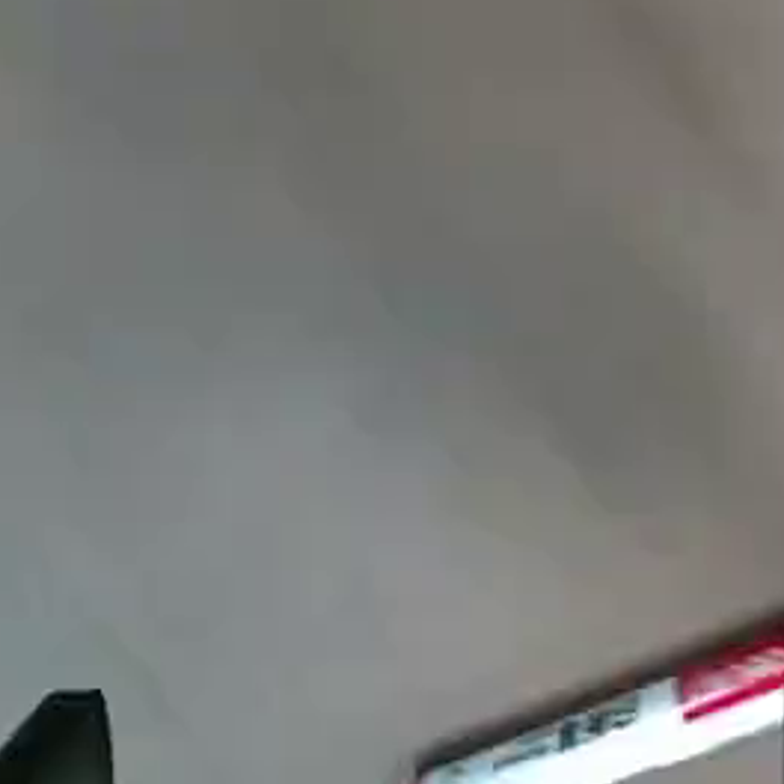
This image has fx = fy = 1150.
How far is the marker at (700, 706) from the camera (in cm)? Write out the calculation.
True size ≈ 1.5 cm
Opposite edges: (686, 668), (715, 745)
Apparent size = √((715 - 686)² + (745 - 668)²) = 82 px
Depth = focal length · true size / apparent size = 1150 · 1.5 / 82 = 21.0 cm
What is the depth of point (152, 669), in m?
0.276
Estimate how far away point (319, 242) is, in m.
0.217
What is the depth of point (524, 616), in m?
0.235
